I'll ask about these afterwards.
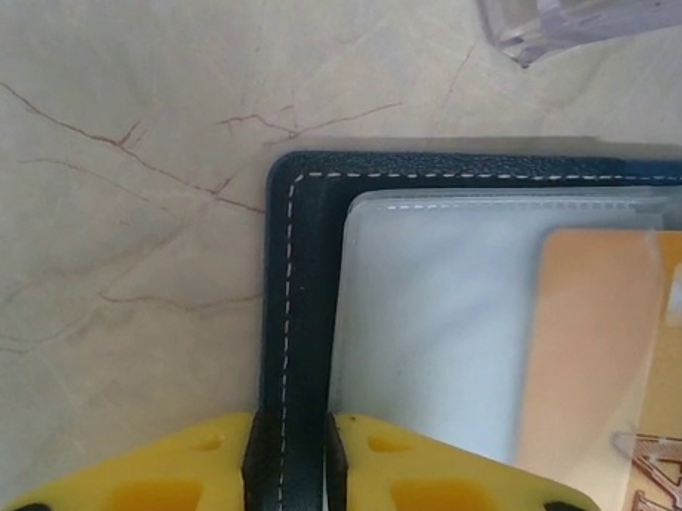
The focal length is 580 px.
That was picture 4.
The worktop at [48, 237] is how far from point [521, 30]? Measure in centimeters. 7.6
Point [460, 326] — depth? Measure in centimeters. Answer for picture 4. 9.6
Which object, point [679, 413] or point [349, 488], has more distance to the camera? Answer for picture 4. point [679, 413]
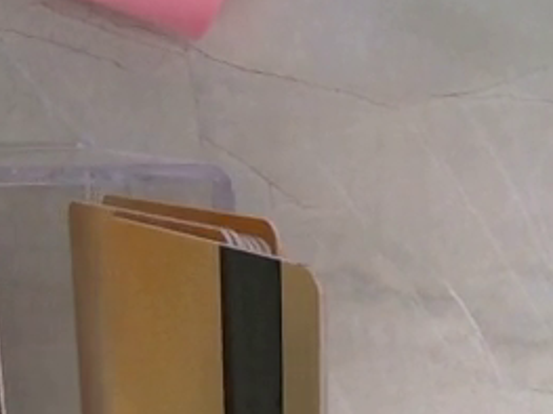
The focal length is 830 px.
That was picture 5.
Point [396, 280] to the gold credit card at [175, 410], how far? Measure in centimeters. 8.1
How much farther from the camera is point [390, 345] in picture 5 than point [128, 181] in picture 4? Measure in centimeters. 10.5
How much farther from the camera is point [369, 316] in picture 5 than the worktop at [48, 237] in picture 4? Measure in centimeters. 10.6
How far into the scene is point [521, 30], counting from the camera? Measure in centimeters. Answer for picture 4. 9.0
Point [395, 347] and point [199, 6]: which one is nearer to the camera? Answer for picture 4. point [199, 6]
